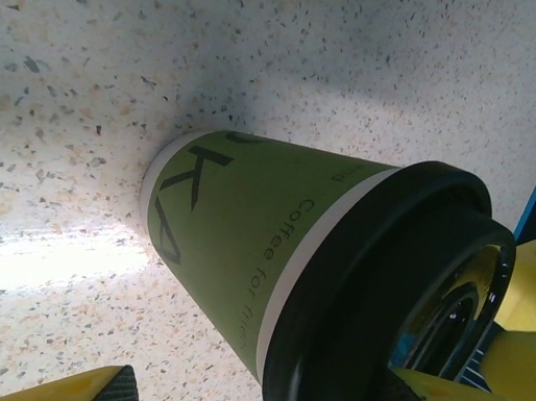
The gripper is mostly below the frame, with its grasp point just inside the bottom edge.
Lining the jaws up with the black-lidded yellow-green paper coffee cup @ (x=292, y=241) requires a translation of 0.008m right and 0.030m up.
The approach depth from the fingertips to the black-lidded yellow-green paper coffee cup is about 0.016m.
